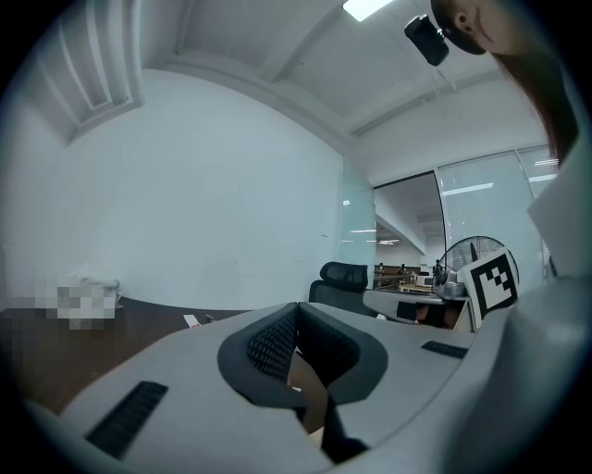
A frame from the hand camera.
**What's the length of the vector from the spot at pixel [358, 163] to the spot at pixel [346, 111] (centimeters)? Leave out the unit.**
105

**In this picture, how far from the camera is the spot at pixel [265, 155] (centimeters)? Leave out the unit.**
111

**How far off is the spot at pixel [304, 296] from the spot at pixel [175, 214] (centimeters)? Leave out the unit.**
120

